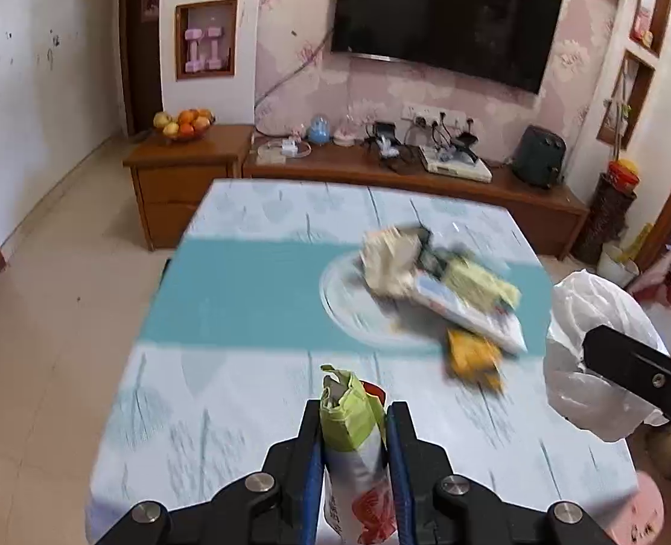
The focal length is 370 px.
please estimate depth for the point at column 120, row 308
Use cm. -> Measured from the camera, the point at column 120, row 308 is 133.5 centimeters away.
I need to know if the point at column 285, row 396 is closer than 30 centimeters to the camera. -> No
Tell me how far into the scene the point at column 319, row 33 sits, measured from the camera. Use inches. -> The point at column 319, row 33 lies at roughly 59.1 inches from the camera.
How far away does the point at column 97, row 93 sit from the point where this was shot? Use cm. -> The point at column 97, row 93 appears at a camera distance of 230.6 centimeters.
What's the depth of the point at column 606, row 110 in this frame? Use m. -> In camera coordinates, the point at column 606, row 110 has a depth of 1.588 meters.
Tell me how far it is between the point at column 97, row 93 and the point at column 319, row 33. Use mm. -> The point at column 97, row 93 and the point at column 319, row 33 sit about 2031 millimeters from each other.
